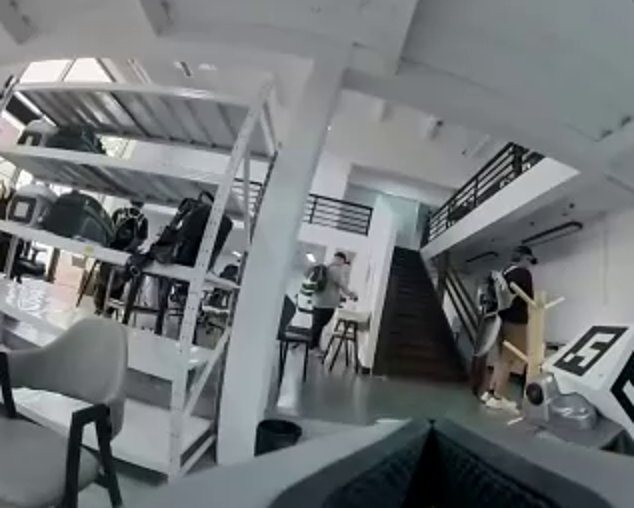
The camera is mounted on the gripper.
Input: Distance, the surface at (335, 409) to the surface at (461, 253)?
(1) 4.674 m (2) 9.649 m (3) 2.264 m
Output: 1
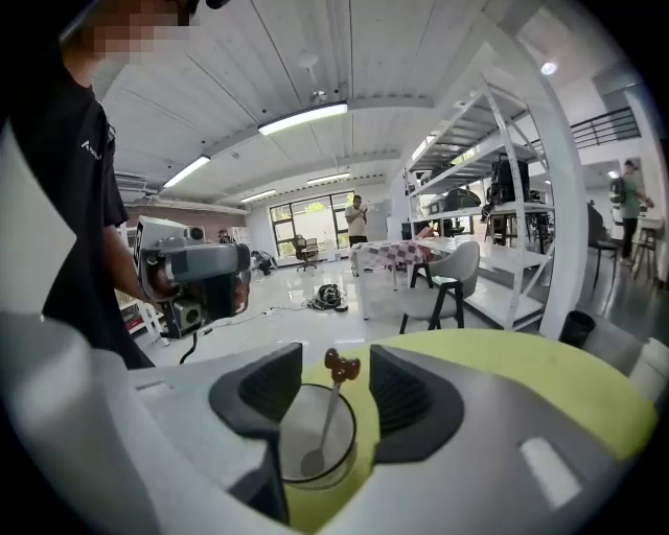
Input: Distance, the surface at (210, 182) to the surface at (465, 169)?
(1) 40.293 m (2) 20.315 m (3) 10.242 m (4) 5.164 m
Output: 4
